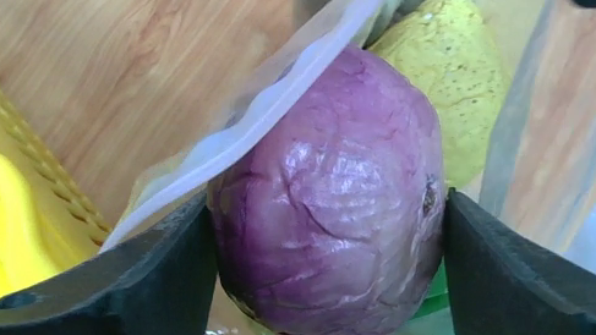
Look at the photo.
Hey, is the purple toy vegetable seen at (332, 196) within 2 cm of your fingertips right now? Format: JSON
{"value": false}
